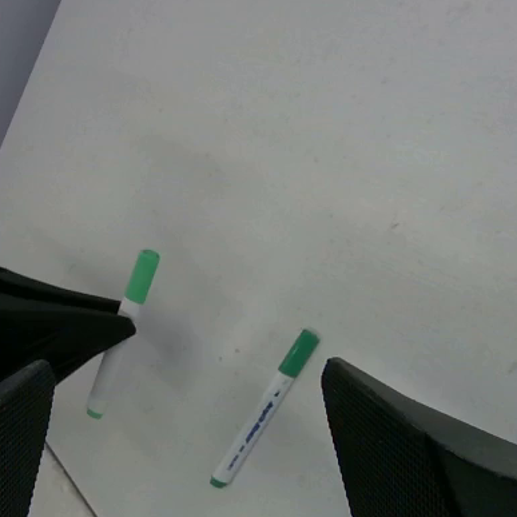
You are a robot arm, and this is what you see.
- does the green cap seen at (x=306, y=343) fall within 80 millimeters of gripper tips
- No
